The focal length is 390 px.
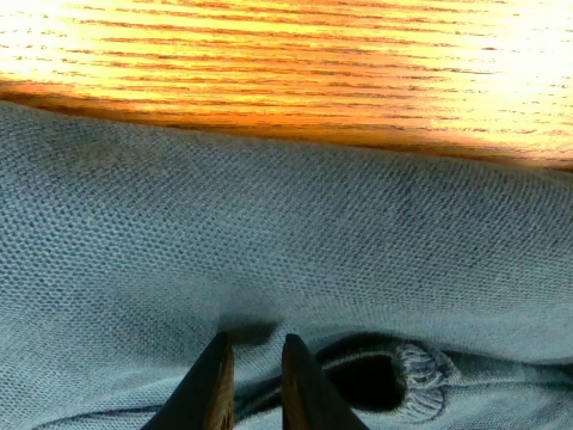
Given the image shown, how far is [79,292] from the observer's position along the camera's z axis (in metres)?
0.072

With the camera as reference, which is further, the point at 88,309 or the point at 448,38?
the point at 448,38

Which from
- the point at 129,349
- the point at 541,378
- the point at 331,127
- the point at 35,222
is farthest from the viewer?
the point at 541,378

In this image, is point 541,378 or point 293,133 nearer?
point 293,133

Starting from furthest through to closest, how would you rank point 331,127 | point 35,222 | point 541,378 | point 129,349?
point 541,378 → point 331,127 → point 129,349 → point 35,222

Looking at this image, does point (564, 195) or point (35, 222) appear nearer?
point (35, 222)

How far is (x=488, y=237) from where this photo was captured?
0.088 meters

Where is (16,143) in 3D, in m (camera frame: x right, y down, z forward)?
(-0.049, -0.013, 0.066)

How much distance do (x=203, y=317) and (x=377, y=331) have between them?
0.046 meters

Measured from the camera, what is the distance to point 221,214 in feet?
0.243

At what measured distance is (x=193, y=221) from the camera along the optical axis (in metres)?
0.072

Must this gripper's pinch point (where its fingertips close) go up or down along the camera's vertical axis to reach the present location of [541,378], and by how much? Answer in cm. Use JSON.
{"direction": "down", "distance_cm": 2.1}

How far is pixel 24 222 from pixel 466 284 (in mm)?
91

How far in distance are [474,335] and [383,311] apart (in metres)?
0.038

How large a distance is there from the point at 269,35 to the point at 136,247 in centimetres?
5.8

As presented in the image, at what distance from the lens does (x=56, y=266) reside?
2.67 inches

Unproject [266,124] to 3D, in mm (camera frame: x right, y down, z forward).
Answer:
(-5, -24, 102)

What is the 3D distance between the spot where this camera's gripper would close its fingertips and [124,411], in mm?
48

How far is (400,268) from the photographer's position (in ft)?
0.280

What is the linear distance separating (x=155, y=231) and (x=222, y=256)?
14mm

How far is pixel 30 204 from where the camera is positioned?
0.210 feet

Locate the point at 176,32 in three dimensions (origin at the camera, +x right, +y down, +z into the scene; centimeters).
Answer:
(-2.5, -4.2, 8.7)

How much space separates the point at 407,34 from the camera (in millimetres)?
98

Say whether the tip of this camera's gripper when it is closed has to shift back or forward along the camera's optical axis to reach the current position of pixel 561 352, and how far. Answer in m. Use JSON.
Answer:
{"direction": "forward", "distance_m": 0.038}

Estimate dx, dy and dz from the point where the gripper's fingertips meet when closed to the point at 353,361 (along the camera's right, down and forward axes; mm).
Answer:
(26, 6, 12)

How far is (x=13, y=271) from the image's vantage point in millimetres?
66

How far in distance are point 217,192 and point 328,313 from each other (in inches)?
1.57
